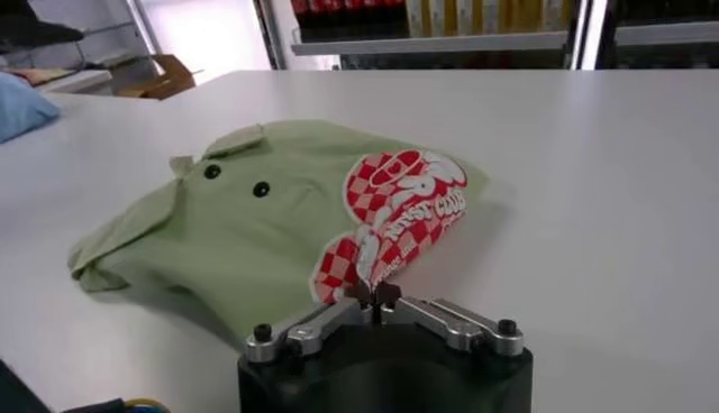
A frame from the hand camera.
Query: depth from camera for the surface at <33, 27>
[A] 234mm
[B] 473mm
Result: A
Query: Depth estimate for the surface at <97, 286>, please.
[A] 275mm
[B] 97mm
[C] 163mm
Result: A
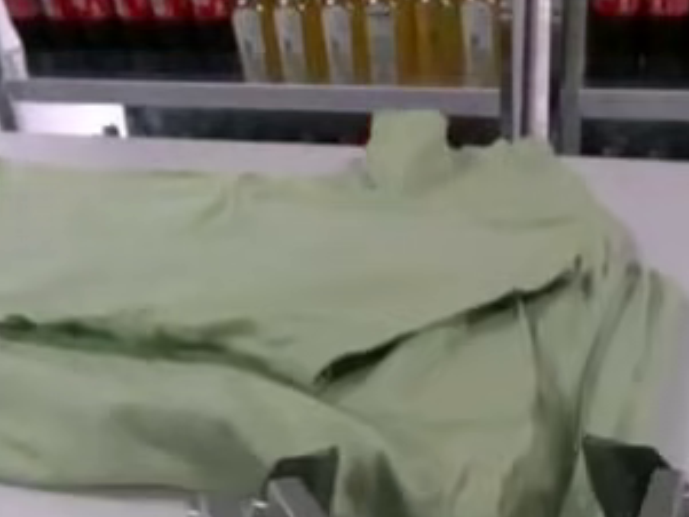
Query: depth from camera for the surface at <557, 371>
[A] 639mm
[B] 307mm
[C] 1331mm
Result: B
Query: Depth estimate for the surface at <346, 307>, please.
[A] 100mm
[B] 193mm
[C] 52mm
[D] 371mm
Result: D
